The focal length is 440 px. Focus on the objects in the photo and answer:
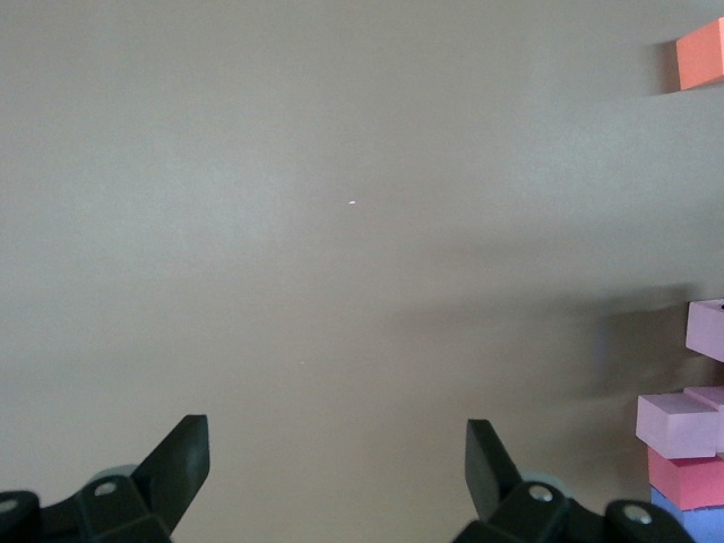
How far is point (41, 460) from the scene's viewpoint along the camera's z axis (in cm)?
58.6

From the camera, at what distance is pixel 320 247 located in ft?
1.824

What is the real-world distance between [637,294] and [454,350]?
0.252m

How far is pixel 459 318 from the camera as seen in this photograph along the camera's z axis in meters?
0.572

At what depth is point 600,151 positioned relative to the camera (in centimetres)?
54.7

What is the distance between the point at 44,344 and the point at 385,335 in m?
0.444

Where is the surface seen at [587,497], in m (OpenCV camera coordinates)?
(0.311, 0.309, 0.608)

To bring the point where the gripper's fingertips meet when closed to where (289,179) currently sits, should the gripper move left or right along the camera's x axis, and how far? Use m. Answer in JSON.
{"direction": "left", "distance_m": 0.085}

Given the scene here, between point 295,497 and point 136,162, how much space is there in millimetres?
487

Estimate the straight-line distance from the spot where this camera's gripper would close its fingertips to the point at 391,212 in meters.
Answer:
0.416

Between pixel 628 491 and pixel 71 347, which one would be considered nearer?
pixel 71 347

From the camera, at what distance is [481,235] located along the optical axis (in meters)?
0.558

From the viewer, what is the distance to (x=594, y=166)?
0.550 meters

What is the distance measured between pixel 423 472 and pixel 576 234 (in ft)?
1.235

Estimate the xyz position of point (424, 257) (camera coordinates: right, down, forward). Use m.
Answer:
(0.075, -0.024, 0.560)

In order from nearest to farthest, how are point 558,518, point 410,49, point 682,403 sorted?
point 558,518, point 410,49, point 682,403

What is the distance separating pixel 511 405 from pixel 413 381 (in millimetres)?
138

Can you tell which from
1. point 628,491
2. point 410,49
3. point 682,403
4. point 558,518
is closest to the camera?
point 558,518

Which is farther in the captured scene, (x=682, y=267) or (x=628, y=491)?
(x=628, y=491)

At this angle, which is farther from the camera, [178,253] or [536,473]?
[536,473]

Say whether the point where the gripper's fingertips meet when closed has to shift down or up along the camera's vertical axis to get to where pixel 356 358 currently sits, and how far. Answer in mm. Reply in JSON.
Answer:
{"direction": "down", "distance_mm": 45}

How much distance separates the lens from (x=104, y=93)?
0.527m

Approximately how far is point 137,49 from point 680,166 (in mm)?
687

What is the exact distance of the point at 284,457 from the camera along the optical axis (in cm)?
59.2

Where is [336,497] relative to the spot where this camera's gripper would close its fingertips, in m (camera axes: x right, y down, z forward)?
(-0.030, 0.242, 0.437)

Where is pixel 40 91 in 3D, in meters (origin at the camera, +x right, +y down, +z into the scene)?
(-0.393, -0.224, 0.525)

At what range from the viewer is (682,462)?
54.9 cm
